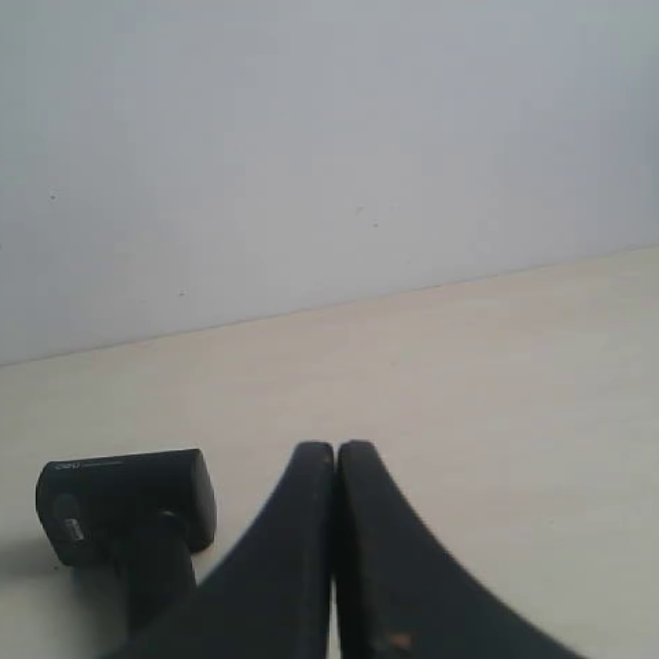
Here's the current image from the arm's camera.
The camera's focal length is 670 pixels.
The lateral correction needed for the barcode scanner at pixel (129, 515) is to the left.
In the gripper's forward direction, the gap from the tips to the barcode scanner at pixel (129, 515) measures 22.5 centimetres.
